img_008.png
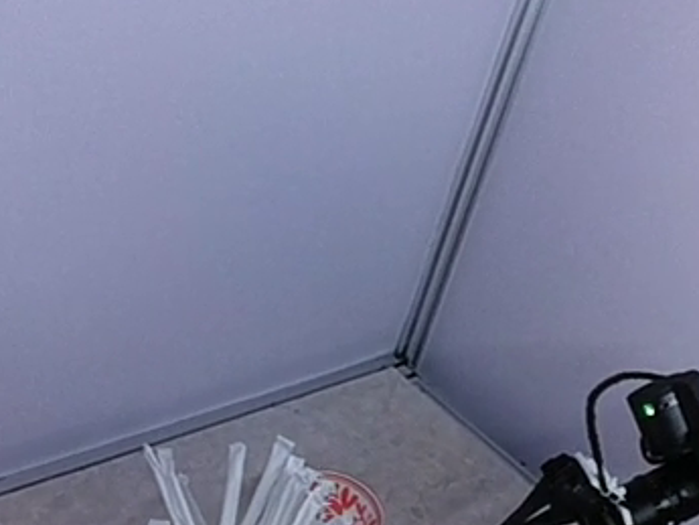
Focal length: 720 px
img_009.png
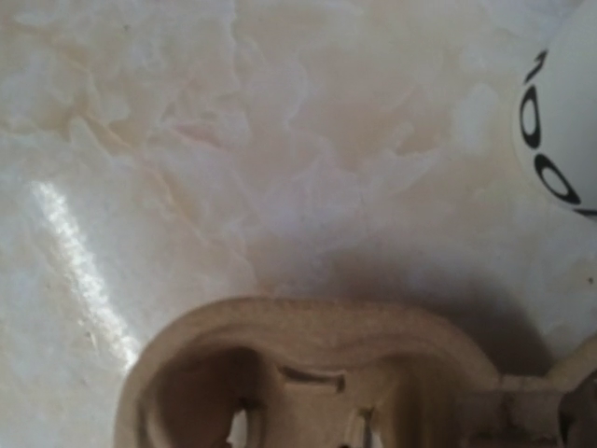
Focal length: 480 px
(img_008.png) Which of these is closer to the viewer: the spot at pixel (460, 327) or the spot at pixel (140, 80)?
spot at pixel (140, 80)
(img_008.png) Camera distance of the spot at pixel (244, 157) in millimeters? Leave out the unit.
753
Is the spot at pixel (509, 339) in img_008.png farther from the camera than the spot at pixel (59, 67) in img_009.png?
yes
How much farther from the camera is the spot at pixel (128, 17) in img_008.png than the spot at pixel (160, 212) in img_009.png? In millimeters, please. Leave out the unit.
426
